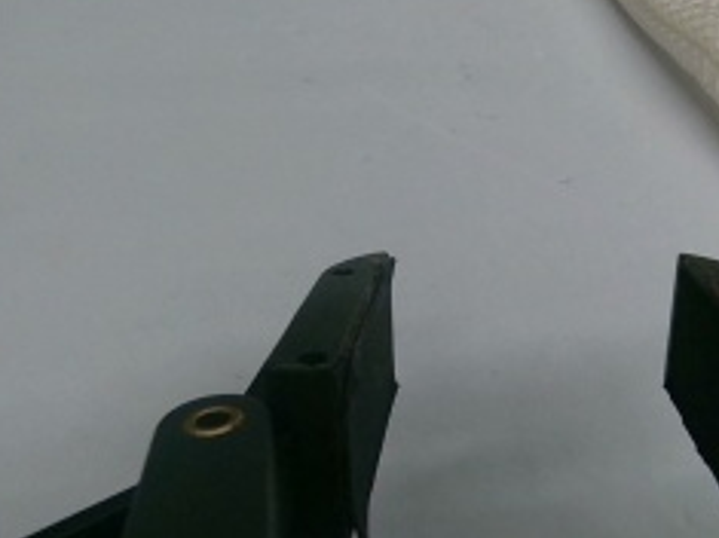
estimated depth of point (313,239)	15.9 cm
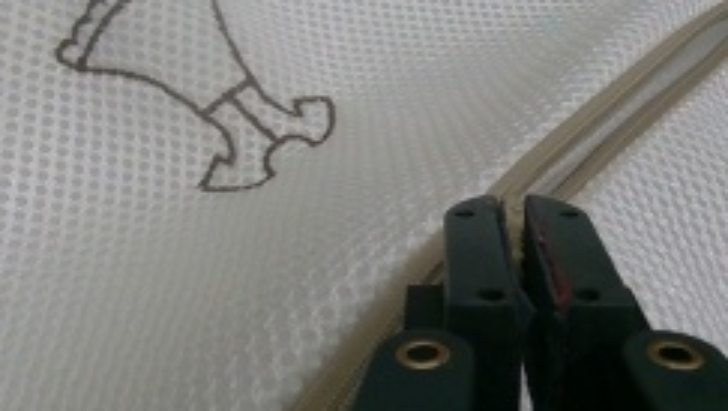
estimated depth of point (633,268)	12.9 cm
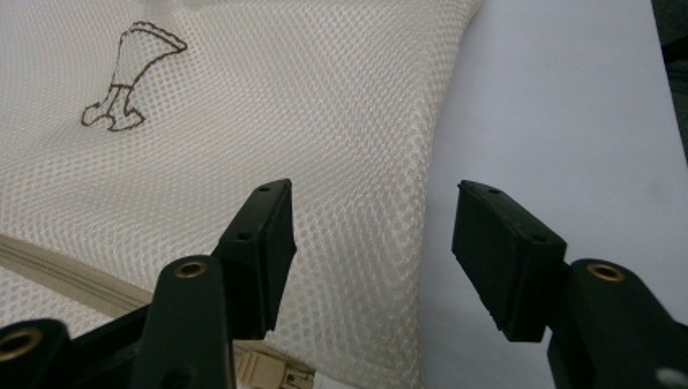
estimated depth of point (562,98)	17.7 cm
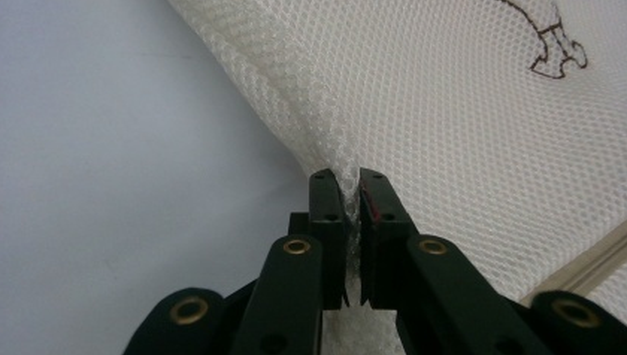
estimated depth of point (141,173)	12.3 cm
